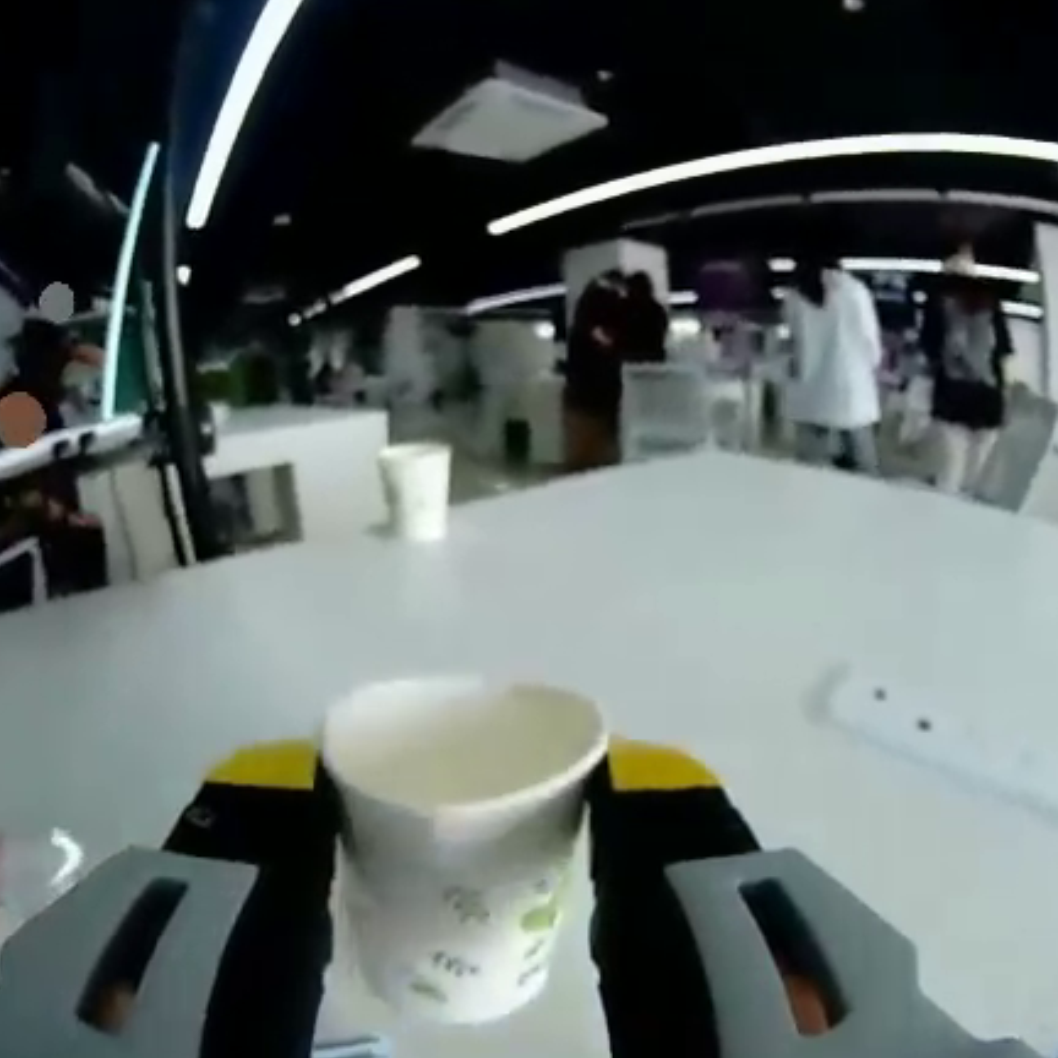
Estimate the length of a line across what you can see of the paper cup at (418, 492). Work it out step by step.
Real size ≈ 5.7 cm
Endpoints: (385, 492), (446, 492)
Apparent size = 446 - 385 = 61 px
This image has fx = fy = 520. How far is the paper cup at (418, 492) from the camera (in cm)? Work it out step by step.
Depth = focal length * real size / apparent size = 520 * 5.7 / 61 = 48.6 cm
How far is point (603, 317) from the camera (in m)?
2.991
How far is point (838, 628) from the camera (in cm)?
26.1
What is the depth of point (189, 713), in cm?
23.7
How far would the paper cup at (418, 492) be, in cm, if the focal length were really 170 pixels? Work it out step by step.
Depth = focal length * real size / apparent size = 170 * 5.7 / 61 = 15.9 cm
